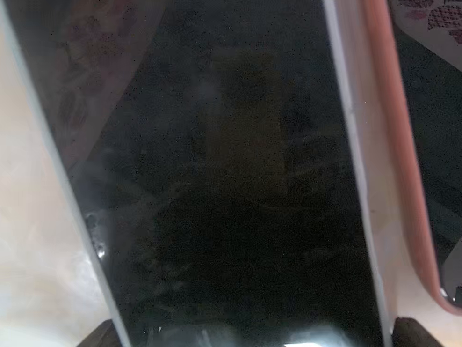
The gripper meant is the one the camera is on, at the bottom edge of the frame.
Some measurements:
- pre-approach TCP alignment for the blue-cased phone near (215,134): left 0.9 cm / up 5.9 cm
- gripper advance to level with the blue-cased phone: 0.7 cm
